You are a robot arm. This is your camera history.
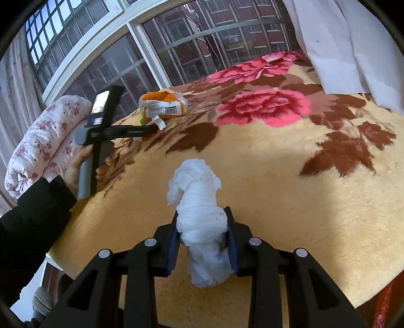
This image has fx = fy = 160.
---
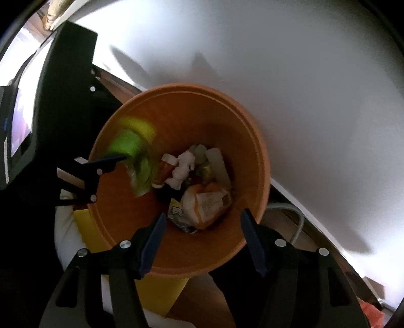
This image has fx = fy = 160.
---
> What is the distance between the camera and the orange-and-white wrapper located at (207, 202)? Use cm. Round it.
26 centimetres
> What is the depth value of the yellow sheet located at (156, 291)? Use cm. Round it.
20 centimetres
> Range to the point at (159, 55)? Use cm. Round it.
18 centimetres
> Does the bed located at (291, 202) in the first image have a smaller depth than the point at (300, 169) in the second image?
Yes
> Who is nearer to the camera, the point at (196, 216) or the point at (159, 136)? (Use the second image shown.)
The point at (196, 216)
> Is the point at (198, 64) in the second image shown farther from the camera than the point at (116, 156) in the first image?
No
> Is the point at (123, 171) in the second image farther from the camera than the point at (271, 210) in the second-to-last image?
Yes
